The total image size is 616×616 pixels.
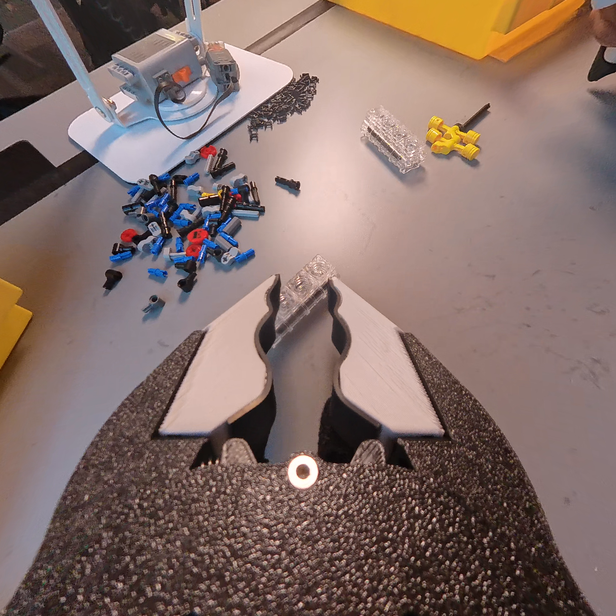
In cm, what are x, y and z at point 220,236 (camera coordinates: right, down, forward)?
(-6.9, -5.7, 20.5)

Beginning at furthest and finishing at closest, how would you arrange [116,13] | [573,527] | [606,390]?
[116,13]
[606,390]
[573,527]

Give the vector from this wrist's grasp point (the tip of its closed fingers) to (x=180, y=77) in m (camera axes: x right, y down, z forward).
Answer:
(-0.134, -0.226, 0.118)

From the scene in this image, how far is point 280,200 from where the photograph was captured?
8.73 inches

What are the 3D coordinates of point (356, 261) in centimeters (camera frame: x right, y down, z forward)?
(3.6, -3.4, 19.0)

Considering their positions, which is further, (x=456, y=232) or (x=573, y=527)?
(x=456, y=232)

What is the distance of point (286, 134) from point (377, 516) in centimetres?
29.9

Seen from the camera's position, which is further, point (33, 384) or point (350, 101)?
point (350, 101)

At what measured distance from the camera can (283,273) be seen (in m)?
0.192

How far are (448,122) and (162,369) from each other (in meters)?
0.309

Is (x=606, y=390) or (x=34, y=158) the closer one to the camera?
(x=606, y=390)

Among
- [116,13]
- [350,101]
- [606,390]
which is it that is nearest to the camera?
[606,390]

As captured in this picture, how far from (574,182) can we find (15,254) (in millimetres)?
462

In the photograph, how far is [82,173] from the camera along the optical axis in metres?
0.260

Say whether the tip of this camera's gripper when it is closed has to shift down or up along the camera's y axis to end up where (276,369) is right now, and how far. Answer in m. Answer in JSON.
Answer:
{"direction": "down", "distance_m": 0.053}

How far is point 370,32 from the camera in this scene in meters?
0.323

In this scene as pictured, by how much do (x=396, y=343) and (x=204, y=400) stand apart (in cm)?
6.4

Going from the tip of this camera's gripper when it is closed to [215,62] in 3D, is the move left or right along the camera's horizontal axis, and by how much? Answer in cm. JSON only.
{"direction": "left", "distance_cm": 9.5}

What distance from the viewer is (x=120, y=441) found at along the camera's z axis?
6.1 centimetres

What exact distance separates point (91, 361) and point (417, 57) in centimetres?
43.3

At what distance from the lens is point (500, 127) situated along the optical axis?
0.233 metres

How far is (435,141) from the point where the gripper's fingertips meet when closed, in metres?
0.191

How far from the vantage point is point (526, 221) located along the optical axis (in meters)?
0.191

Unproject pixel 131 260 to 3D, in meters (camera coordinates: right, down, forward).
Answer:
(-0.143, -0.039, 0.209)

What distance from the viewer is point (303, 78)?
288mm

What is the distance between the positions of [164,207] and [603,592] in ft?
1.123

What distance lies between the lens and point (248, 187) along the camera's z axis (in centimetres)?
21.9
